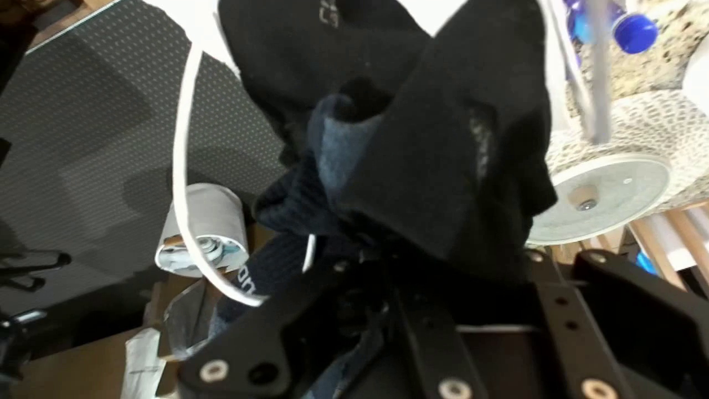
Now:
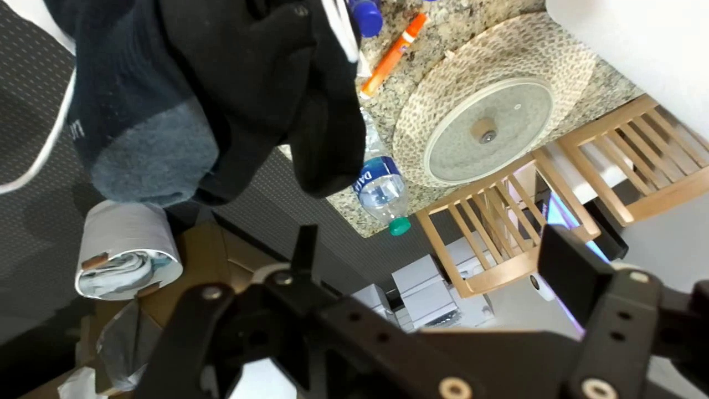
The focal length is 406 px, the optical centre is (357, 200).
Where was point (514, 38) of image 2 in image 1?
[638, 113]
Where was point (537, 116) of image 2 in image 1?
[647, 189]
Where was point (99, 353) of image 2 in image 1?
[165, 321]
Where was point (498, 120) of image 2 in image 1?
[601, 188]
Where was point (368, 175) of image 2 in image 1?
hidden
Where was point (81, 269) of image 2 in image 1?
[162, 244]
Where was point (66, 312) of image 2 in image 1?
[143, 275]
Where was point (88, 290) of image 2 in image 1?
[165, 263]
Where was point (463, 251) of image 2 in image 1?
hidden
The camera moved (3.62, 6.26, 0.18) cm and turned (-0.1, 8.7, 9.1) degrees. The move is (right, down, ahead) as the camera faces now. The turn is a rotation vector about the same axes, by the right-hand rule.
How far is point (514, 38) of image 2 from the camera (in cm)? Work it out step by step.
In image 1: (638, 113)
Lens distortion: small
Without the rotation = (638, 113) rotated by (0.1, -8.7, -9.1) degrees = (540, 84)
Disparity in y = 84 − 38 = 46 px
Pixels from centre = 84 − 200 = -116 px
Depth = (focal length × move down − pixels from centre × move ahead) / disparity = (406 × 6.26 − (-116) × 0.18) / 46 = (2541.56 − (-20.88)) / 46 = 2562.44 / 46 = 55.7 cm
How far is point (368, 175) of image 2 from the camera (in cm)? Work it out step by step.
In image 1: hidden, so can't triangulate
Depth by eye ≈ 48.0 cm
